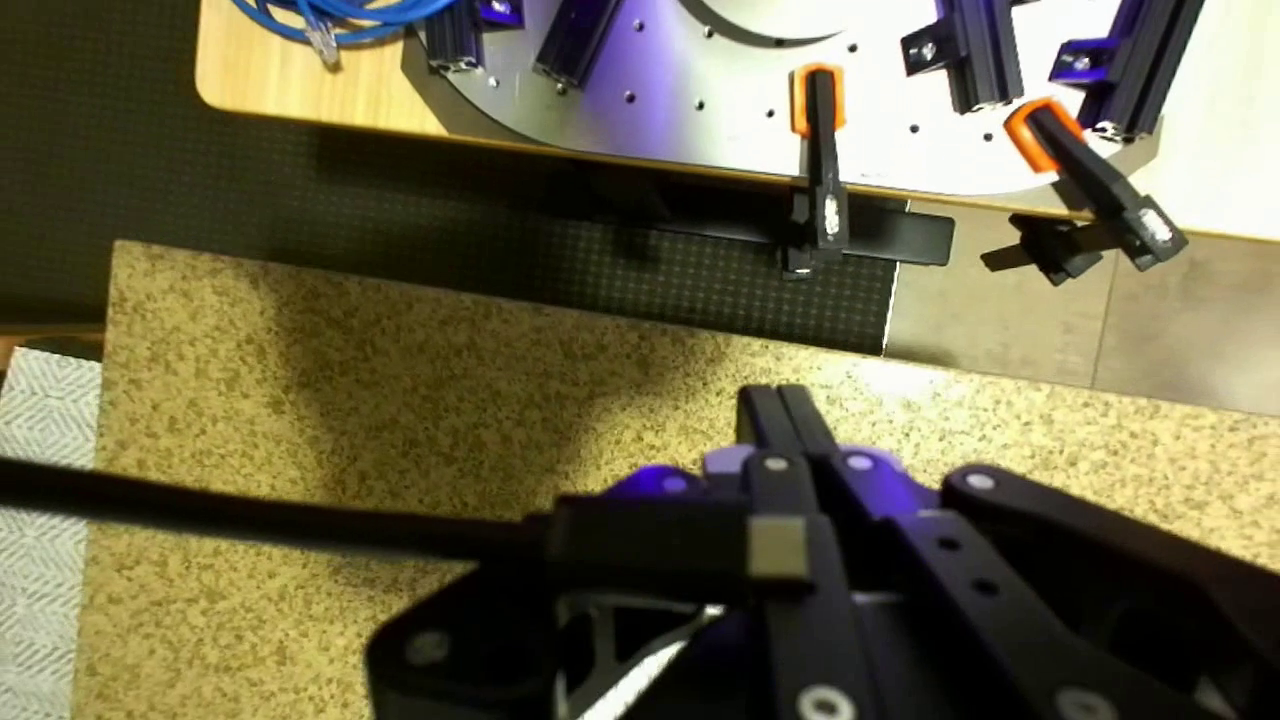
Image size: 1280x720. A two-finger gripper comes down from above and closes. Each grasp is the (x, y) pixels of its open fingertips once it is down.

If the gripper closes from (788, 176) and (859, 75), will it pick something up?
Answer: No

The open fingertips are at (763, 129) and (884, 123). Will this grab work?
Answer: Yes

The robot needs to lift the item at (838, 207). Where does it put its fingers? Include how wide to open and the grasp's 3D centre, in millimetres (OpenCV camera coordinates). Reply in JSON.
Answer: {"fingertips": [[789, 163], [851, 160]], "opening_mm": 33, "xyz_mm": [97, -110, 405]}

